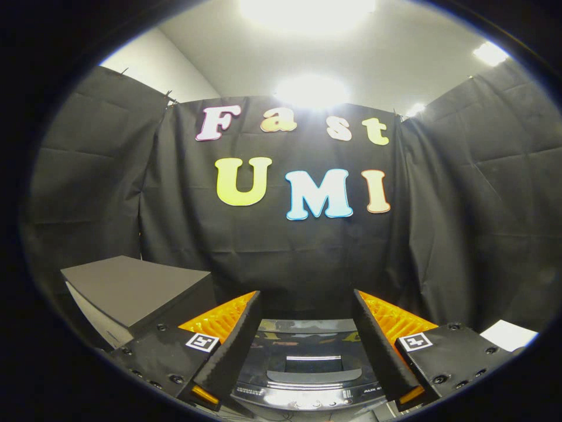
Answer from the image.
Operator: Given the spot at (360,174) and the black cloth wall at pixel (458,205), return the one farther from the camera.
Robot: The spot at (360,174).
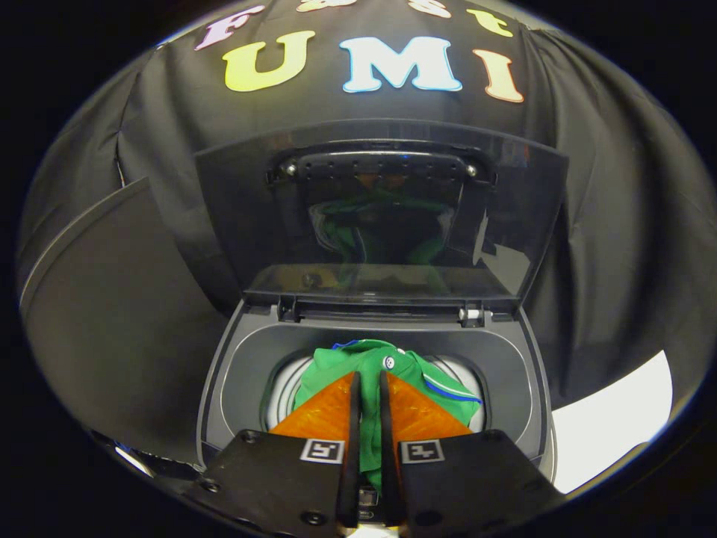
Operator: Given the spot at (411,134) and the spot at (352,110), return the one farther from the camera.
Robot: The spot at (352,110).
